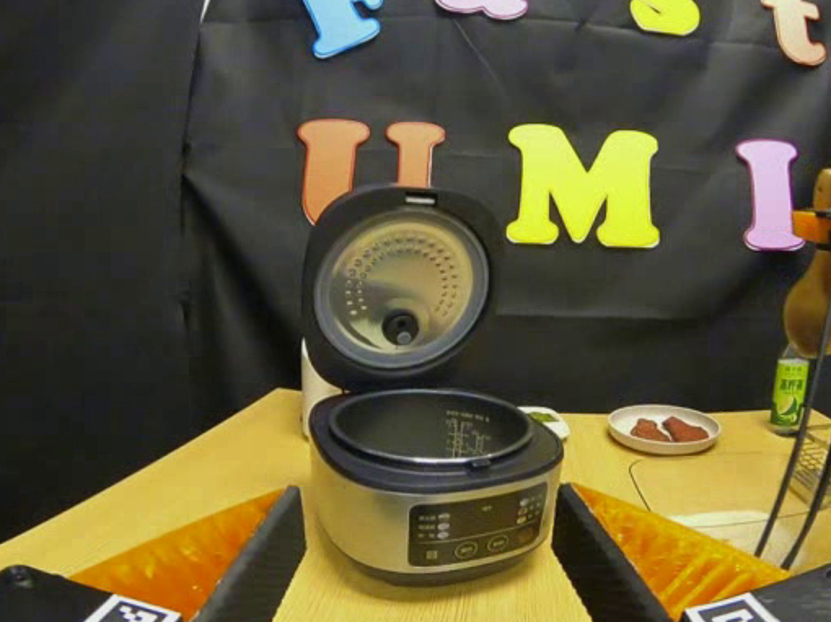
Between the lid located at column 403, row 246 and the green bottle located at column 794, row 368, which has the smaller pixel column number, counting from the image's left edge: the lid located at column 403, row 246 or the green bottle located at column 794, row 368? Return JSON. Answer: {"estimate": "the lid"}
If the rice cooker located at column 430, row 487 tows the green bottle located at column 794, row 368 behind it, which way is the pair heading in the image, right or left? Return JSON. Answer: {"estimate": "left"}
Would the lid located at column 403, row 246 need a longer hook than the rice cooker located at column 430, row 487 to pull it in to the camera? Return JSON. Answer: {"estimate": "yes"}
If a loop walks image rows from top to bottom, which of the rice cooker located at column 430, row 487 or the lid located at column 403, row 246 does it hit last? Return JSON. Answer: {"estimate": "the rice cooker"}
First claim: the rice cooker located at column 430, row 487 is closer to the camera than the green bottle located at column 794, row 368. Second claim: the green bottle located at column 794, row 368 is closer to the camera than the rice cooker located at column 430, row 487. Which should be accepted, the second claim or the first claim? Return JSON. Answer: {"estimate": "the first claim"}
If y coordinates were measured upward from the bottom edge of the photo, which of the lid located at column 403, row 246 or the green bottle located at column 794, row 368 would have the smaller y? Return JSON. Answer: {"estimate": "the green bottle"}
